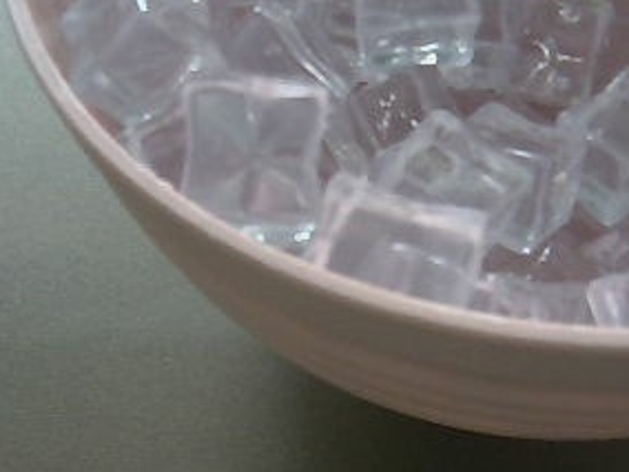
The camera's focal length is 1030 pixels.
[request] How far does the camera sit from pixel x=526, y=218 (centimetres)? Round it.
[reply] About 21 cm from the camera.
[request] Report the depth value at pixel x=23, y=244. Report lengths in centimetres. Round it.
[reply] About 26 cm.
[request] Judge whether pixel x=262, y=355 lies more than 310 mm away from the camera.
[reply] no
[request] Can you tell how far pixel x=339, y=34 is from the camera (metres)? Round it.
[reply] Approximately 0.22 m.
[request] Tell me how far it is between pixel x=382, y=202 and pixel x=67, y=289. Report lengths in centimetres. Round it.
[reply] Best guess: 12 cm.
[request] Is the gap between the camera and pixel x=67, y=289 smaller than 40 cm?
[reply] yes
